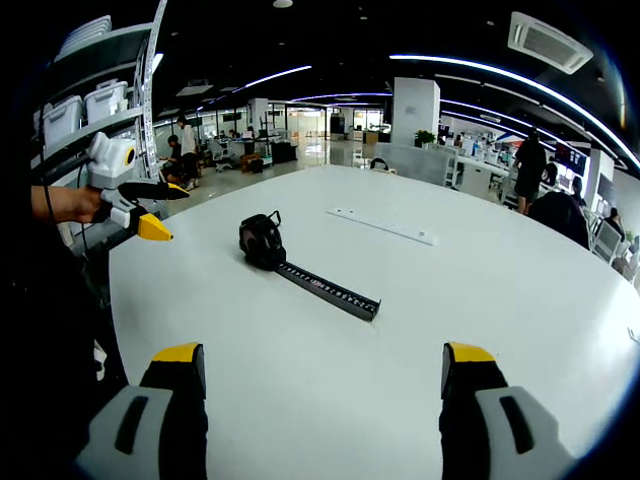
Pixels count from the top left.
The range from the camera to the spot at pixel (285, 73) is 3942 mm.
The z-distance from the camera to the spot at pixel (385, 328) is 256 mm.
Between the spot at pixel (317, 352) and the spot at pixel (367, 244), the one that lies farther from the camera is the spot at pixel (367, 244).
